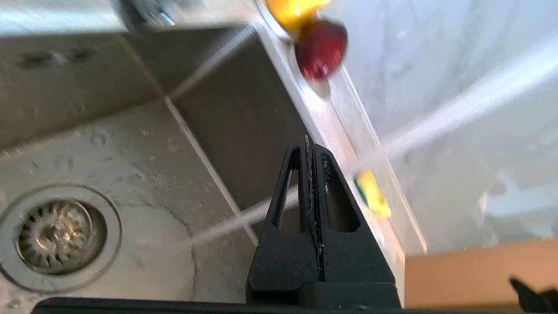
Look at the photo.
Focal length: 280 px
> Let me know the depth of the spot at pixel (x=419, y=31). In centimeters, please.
Seen from the camera, the spot at pixel (x=419, y=31) lies at a depth of 43.9 centimeters.
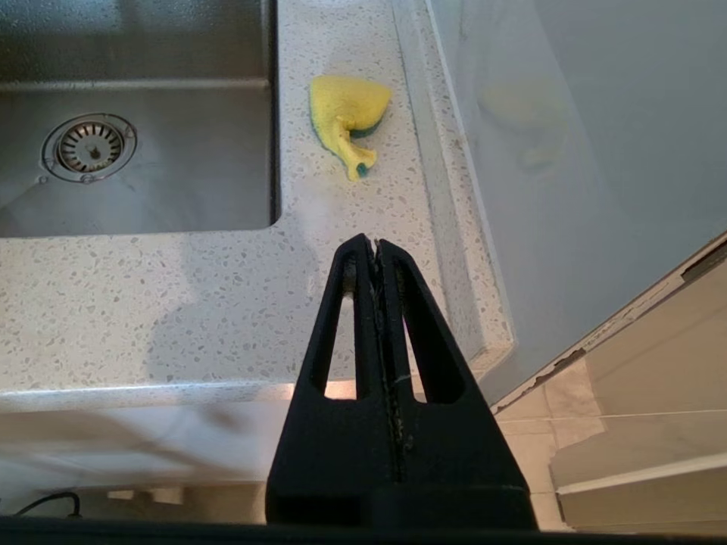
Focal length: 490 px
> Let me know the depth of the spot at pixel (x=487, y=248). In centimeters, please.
Seen from the camera, the spot at pixel (x=487, y=248) lies at a depth of 29.3 centimeters.
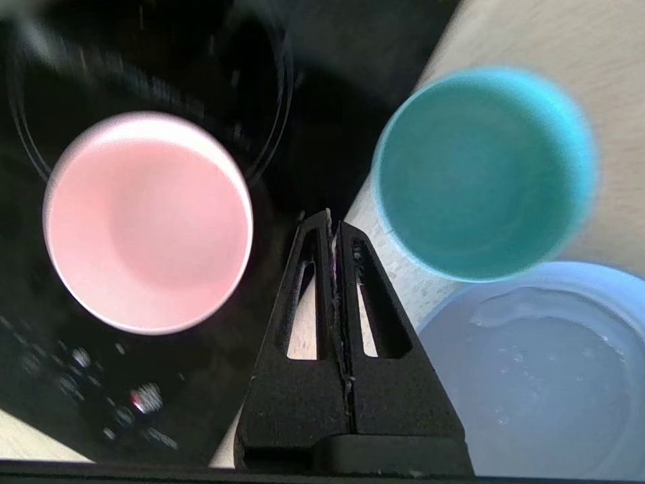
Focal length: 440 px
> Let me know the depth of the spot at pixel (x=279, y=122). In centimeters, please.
Seen from the camera, the spot at pixel (x=279, y=122) lies at a depth of 28.4 centimeters.
